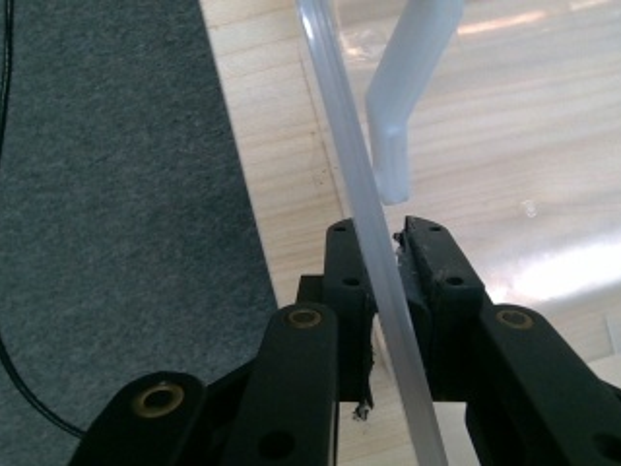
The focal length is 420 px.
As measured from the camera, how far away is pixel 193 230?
2.599 feet

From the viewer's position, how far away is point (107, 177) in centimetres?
79.5

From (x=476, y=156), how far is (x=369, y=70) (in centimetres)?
5.5

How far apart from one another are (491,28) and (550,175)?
0.07 m

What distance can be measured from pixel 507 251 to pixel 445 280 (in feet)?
0.34

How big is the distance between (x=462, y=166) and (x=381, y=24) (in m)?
0.07

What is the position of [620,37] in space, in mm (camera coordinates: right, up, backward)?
(131, 83, -166)

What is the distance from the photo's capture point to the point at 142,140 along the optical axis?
796 millimetres

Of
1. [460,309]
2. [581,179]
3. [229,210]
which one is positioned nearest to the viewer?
[460,309]

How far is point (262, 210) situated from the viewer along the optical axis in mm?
168

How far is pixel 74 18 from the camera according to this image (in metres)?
0.80

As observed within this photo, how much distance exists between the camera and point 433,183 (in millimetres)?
167

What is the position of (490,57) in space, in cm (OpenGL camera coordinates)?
(7.4, 7.2, -16.7)

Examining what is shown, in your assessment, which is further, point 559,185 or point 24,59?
point 24,59

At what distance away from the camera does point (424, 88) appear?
0.17 meters

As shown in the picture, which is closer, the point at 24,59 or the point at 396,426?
the point at 396,426

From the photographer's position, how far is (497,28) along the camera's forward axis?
0.17 meters

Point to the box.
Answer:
[363, 166]
